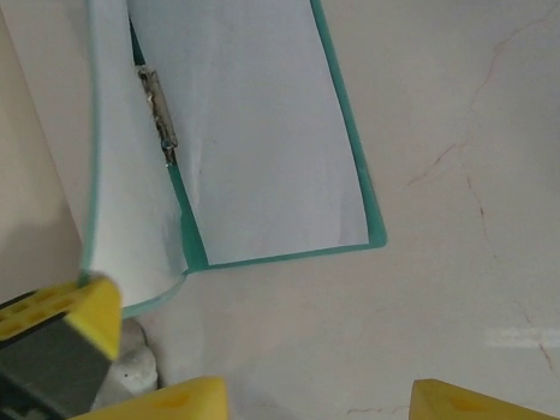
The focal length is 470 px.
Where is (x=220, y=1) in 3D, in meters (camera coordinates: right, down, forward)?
(-0.041, -0.147, 0.341)

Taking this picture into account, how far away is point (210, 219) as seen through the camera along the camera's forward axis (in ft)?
1.399

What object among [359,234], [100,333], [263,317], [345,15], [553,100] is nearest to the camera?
[553,100]

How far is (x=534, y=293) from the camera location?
215mm

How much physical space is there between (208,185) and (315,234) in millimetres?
131

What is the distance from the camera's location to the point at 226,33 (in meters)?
0.344

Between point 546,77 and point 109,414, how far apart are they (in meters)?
0.200

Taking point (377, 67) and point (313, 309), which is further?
point (313, 309)

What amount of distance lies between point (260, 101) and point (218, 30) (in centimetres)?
6.5

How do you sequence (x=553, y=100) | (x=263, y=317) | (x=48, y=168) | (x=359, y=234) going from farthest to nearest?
(x=48, y=168)
(x=263, y=317)
(x=359, y=234)
(x=553, y=100)

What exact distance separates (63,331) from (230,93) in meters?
0.211

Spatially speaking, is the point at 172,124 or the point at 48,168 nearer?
the point at 172,124

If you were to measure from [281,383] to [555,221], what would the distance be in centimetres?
28.2

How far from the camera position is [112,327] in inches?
9.43

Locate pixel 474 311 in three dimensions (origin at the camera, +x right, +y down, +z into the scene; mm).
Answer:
(103, 54, 242)

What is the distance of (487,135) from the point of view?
21.6 centimetres

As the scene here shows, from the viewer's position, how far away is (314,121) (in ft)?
0.980

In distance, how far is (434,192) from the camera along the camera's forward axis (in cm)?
24.4

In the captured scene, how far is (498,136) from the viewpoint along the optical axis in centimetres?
21.2

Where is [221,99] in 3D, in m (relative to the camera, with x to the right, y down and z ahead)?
(-0.044, -0.085, 0.369)

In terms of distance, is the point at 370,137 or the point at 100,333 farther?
the point at 370,137

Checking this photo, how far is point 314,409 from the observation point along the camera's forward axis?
0.380 metres

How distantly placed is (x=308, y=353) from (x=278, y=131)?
0.173m
